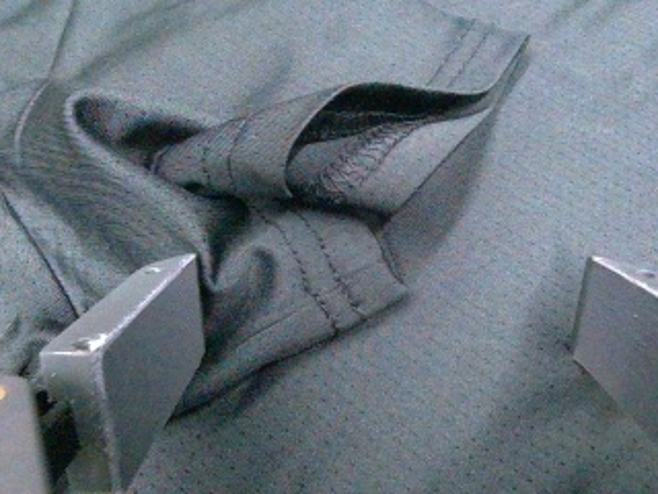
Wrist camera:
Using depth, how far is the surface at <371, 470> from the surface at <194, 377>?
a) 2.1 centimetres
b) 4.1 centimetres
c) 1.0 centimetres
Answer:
b) 4.1 centimetres
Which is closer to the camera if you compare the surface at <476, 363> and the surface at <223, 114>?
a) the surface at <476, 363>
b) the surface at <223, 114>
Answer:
a) the surface at <476, 363>
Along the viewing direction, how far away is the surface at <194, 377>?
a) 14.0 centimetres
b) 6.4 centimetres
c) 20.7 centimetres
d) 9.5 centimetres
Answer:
d) 9.5 centimetres
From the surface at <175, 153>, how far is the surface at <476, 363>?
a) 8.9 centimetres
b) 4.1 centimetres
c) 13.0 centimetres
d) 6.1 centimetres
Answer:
a) 8.9 centimetres
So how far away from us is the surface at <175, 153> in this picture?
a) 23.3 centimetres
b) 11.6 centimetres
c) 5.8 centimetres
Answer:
b) 11.6 centimetres
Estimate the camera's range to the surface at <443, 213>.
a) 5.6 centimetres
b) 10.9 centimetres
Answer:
b) 10.9 centimetres
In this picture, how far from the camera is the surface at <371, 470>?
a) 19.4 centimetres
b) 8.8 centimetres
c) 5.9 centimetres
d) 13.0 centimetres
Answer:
b) 8.8 centimetres
